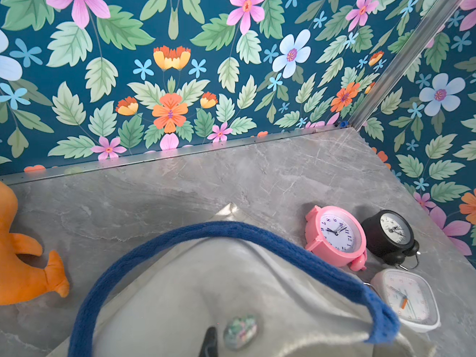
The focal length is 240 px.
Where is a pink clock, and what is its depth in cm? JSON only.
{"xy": [336, 240], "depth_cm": 46.2}
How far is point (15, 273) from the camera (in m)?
0.305
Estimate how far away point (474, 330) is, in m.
0.458
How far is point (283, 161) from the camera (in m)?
0.589
